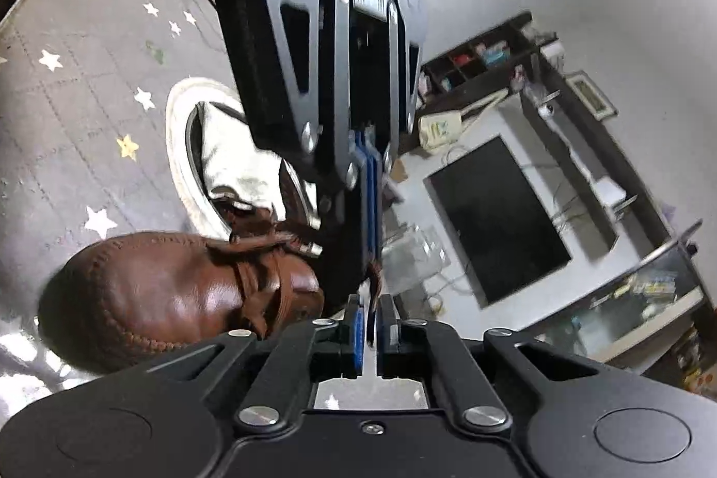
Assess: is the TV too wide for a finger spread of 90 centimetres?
No
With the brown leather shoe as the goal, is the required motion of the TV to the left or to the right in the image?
Left
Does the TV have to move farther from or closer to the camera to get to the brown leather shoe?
Closer
